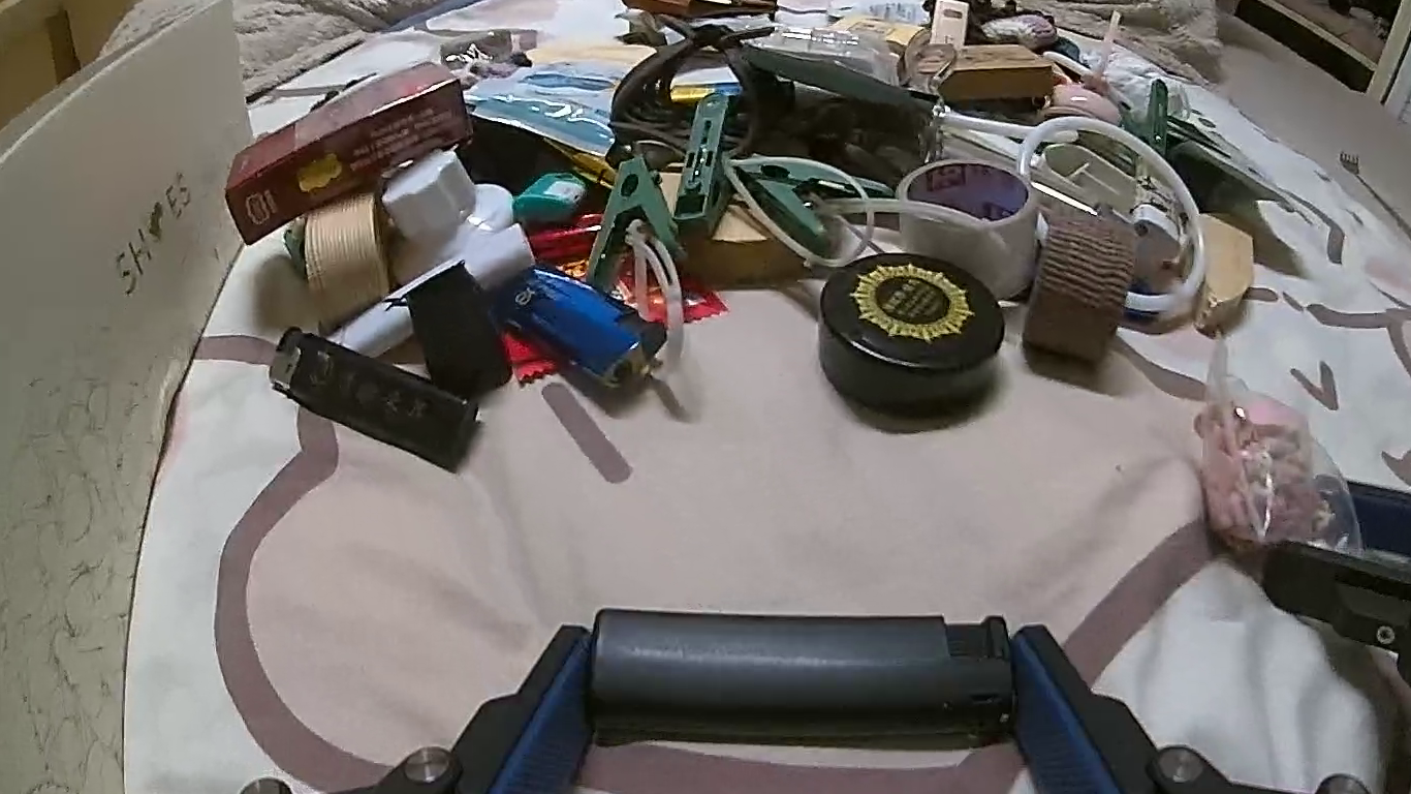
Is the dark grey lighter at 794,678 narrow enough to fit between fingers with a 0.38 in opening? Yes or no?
no
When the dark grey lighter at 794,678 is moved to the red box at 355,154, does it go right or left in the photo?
left
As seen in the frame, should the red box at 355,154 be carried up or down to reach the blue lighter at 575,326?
down
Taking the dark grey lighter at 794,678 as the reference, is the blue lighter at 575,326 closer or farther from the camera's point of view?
farther
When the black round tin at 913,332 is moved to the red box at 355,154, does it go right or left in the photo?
left
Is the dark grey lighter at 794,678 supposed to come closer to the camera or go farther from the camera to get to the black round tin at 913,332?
farther
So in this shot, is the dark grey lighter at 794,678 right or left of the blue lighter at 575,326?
right
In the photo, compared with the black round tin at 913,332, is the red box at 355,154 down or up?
up
